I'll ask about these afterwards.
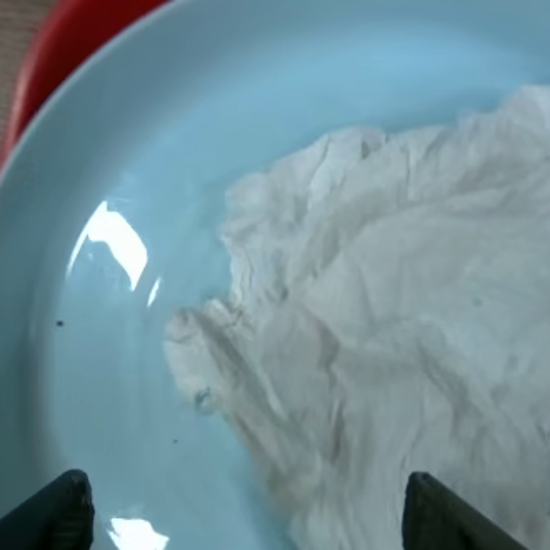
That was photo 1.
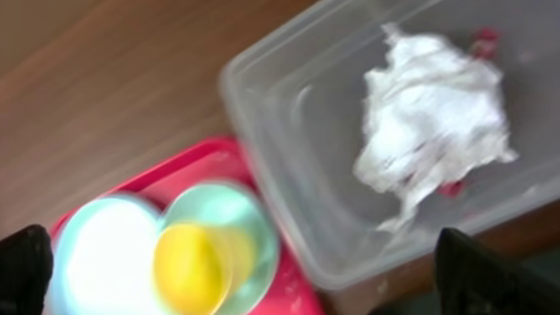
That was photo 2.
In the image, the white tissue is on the right.
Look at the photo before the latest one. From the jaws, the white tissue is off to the right as seen in the photo.
